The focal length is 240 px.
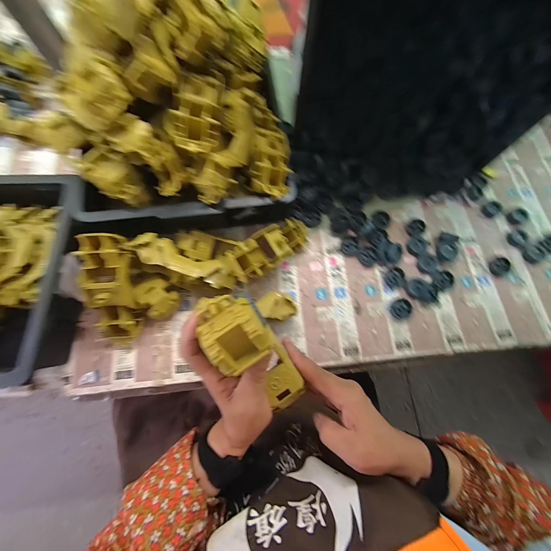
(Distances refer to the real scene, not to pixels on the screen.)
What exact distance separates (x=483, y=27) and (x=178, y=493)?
2.446 feet

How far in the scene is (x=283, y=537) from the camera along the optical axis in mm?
228

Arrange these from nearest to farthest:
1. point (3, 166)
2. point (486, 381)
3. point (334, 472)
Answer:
point (334, 472), point (3, 166), point (486, 381)

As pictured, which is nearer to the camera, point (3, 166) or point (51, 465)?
point (3, 166)

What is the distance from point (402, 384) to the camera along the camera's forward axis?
3.362ft

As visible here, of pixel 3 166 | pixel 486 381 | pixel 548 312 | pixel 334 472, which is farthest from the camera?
pixel 486 381

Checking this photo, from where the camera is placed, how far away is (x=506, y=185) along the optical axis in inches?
19.78

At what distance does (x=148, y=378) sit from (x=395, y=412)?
1012 mm

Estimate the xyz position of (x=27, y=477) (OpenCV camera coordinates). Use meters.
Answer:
(-0.991, 0.809, 0.968)

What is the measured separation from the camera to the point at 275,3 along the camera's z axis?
646 mm

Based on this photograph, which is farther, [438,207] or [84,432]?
[84,432]

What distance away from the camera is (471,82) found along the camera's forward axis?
16.57 inches

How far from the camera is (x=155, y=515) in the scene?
247mm

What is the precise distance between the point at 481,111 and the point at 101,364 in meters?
0.793

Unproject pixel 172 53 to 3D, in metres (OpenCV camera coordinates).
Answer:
(-0.135, -0.290, 0.317)

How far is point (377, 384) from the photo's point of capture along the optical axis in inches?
40.85

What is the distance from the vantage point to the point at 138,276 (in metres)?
0.426

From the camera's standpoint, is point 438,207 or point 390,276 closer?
point 390,276

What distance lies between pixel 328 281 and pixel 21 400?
1.402 meters

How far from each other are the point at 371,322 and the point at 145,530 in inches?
15.75

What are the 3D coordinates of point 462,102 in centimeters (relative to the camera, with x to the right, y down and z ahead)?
(33.5, -30.9, 43.4)

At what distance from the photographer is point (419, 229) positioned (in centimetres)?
48.2

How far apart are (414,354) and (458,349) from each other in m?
0.079
